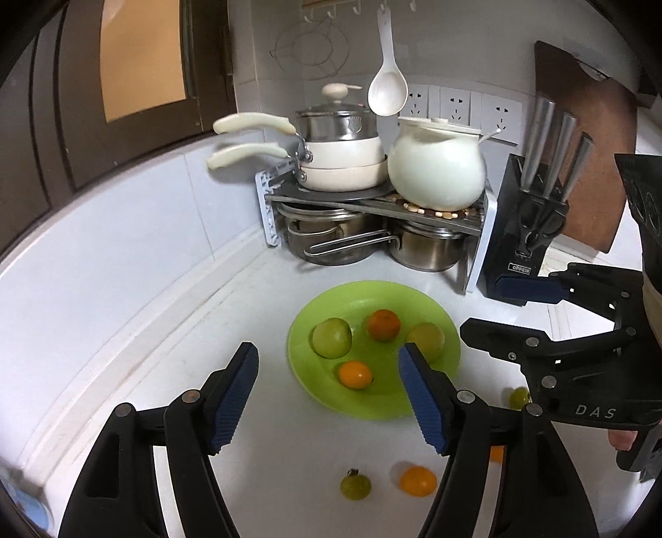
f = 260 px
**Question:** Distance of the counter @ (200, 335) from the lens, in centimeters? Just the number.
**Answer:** 35.5

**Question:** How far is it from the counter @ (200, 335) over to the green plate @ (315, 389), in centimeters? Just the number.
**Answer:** 20.9

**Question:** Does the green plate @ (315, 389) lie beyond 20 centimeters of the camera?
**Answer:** Yes.

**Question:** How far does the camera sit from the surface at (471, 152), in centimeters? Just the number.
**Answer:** 27.0

